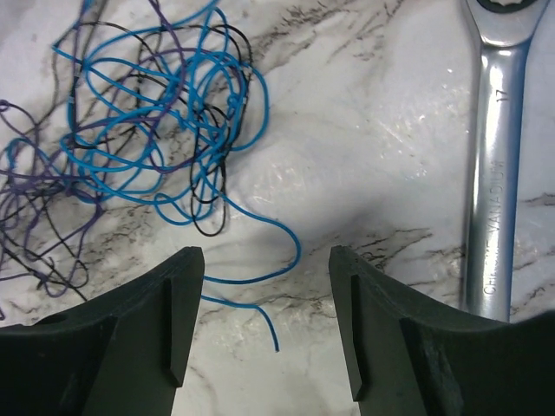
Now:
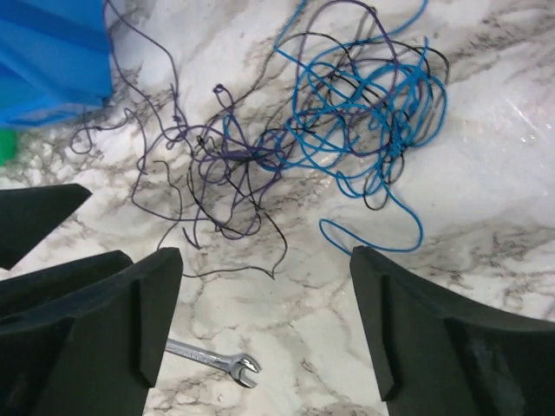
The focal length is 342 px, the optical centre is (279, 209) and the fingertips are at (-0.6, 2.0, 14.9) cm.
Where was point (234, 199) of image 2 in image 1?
[53, 245]
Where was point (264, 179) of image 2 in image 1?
[86, 215]
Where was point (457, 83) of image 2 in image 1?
[277, 69]
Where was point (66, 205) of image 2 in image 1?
out of view
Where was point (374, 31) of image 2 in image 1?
[177, 16]
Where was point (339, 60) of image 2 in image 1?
[138, 54]
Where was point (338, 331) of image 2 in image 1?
[202, 393]
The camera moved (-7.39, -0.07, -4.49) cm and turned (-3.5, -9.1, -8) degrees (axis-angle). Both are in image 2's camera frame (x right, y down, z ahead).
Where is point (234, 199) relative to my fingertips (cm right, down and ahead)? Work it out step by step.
Same point in image 1: (53, 245)
Lens distortion: small
With the camera's turn undone = (53, 245) rotated by (3.5, 9.1, 8) degrees = (123, 196)
Shift in x = 123 - 234 = -111 px
Pixels from centre = 123 - 279 = -156 px
Depth = (focal length * move right - pixels from centre * move ahead) / shift = (342 * (-7.39) - (-156) * (-4.49)) / (-111) = (-2527.38 - 700.44) / (-111) = -3227.82 / (-111) = 29.1 cm
Right of the camera = (x - centre x) * depth / focal length = (234 - 279) * 29.1 / 342 = -3.8 cm
Down from the camera = (y - centre y) * depth / focal length = (199 - 209) * 29.1 / 342 = -0.9 cm
Offset = (right, down, depth) - fingertips = (-3.8, -0.9, 29.1) - (-0.6, 2.0, 14.9) = (-3.2, -2.9, 14.2) cm
If I closed now, would that point be between the fingertips? no
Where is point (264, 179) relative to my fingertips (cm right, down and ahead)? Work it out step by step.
Same point in image 1: (86, 215)
Lens distortion: small
With the camera's turn undone = (86, 215) rotated by (3.5, 9.1, 8) degrees = (154, 173)
Shift in x = 154 - 264 = -110 px
Pixels from centre = 154 - 279 = -125 px
Depth = (focal length * move right - pixels from centre * move ahead) / shift = (342 * (-7.39) - (-125) * (-4.49)) / (-110) = (-2527.38 - 561.25) / (-110) = -3088.63 / (-110) = 28.1 cm
Right of the camera = (x - centre x) * depth / focal length = (264 - 279) * 28.1 / 342 = -1.2 cm
Down from the camera = (y - centre y) * depth / focal length = (179 - 209) * 28.1 / 342 = -2.5 cm
Offset = (right, down, depth) - fingertips = (-1.2, -2.5, 28.1) - (-0.6, 2.0, 14.9) = (-0.6, -4.5, 13.2) cm
If I closed now, would that point be between the fingertips? no
